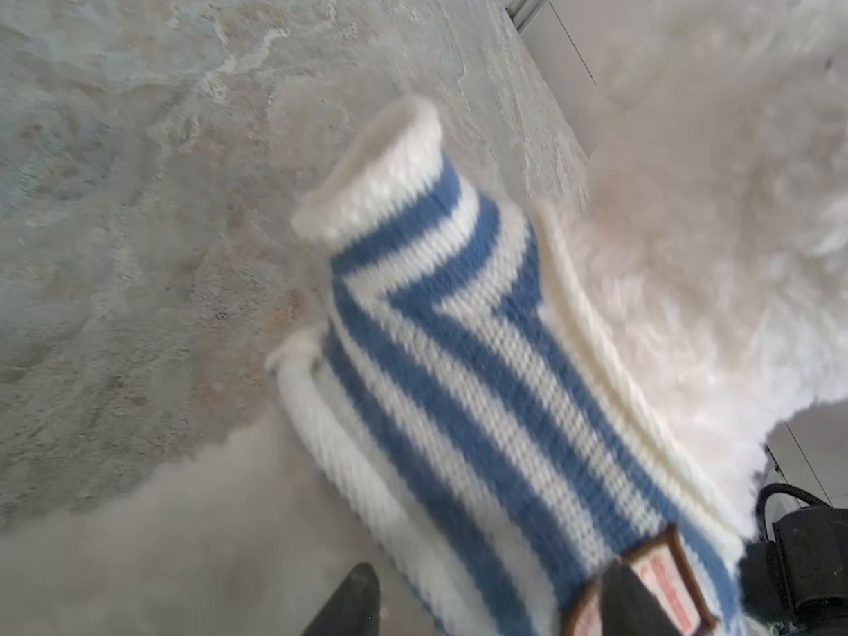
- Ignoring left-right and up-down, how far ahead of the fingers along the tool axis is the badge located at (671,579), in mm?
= 6
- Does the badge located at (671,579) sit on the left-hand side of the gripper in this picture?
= no
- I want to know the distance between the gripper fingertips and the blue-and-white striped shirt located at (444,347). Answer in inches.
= 1.8
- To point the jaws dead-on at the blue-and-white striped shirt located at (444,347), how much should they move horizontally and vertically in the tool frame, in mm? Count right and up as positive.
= (-9, 37)
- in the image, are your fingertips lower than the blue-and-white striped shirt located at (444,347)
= yes
